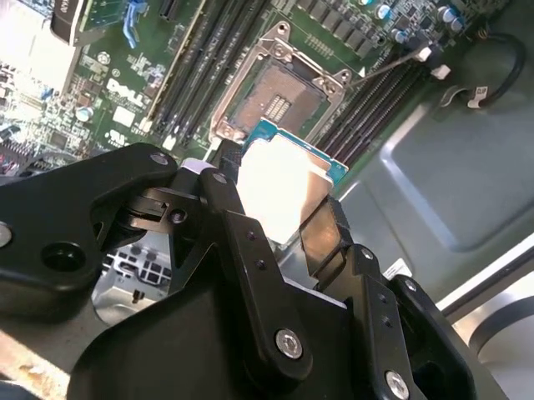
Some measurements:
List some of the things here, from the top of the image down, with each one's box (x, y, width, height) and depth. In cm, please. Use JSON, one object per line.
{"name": "black RAM slot", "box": [181, 0, 89, 147], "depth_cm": 21.7}
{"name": "green motherboard", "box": [39, 0, 468, 167], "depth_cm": 23.3}
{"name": "black RAM slot", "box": [169, 0, 76, 138], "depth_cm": 21.9}
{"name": "black RAM slot", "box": [154, 1, 75, 131], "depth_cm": 21.6}
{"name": "black cable", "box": [479, 32, 47, 76], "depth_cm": 19.7}
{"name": "black RAM slot", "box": [315, 52, 82, 99], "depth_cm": 25.3}
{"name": "metal CPU socket", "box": [230, 61, 96, 72], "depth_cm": 24.1}
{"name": "black RAM slot", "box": [332, 65, 78, 93], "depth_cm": 25.4}
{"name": "black RAM slot", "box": [326, 66, 80, 91], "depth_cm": 25.1}
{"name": "black RAM slot", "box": [342, 68, 84, 97], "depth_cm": 24.5}
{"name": "black cable", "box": [15, 152, 63, 25], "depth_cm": 26.0}

